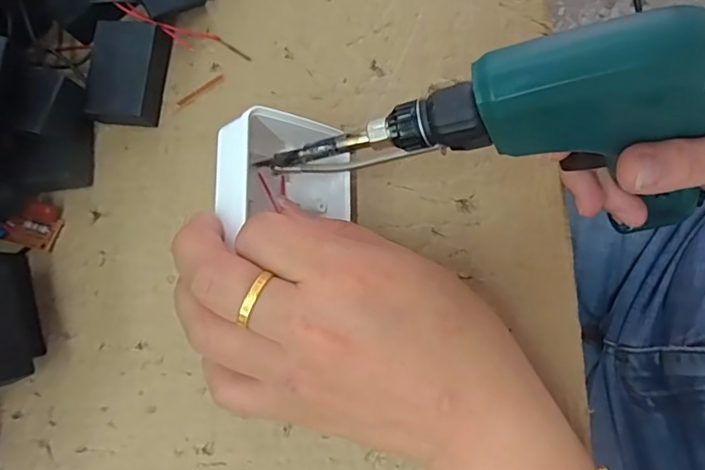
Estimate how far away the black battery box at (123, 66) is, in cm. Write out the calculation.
Edges: (128, 18), (128, 126)
Physical span ≈ 5.3 cm
Apparent span = 126 − 18 = 108 px
Focal length ≈ 520 px
Depth = focal length × physical span / apparent span = 520 × 5.3 / 108 = 25.5 cm
